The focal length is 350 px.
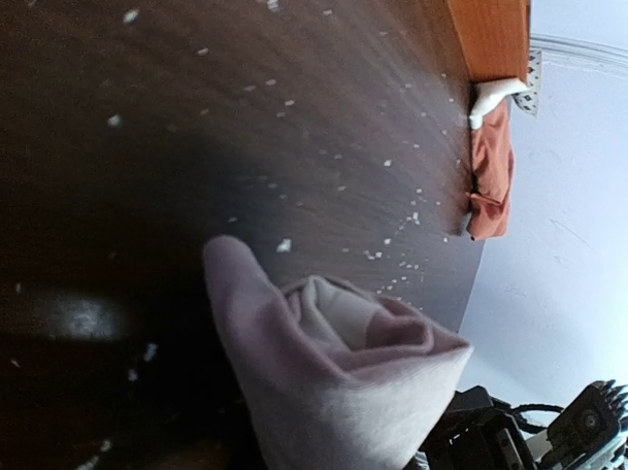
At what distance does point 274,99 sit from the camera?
0.285 feet

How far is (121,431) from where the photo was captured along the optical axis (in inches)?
2.63

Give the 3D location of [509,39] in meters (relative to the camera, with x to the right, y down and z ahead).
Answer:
(0.131, -0.133, 0.183)

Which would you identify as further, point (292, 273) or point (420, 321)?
point (292, 273)

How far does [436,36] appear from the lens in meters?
0.17

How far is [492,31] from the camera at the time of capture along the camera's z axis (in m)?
0.18

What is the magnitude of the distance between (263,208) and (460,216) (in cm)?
28.4

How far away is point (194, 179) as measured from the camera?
7.3 centimetres

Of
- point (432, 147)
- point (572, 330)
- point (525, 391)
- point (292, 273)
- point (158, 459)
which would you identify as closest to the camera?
point (158, 459)

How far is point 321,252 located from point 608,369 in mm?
764

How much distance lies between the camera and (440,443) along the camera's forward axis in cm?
19.6

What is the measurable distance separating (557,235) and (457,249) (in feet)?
1.39

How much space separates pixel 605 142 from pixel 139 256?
0.82 meters

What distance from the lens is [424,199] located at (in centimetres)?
21.2

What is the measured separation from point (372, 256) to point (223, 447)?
10.6cm

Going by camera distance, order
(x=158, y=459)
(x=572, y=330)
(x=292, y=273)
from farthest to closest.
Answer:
(x=572, y=330), (x=292, y=273), (x=158, y=459)

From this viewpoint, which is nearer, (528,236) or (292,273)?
(292,273)

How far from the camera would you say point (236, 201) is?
8.5cm

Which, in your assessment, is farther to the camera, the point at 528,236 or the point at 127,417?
the point at 528,236

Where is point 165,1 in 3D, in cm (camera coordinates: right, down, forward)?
(-3.0, -4.6, 5.4)

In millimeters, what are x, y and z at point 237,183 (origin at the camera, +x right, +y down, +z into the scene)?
(-19, -13, 84)

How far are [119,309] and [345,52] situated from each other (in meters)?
0.10

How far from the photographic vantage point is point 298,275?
11.6cm
